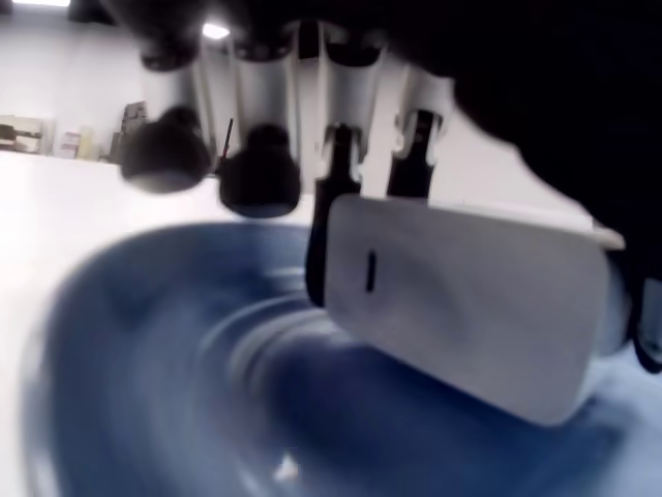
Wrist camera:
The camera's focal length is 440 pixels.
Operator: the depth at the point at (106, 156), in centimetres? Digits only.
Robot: 443.3
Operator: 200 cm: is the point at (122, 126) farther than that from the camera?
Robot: yes
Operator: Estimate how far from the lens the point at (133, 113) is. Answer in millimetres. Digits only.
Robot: 4191
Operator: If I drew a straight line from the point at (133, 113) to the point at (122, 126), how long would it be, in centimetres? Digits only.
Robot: 22.1
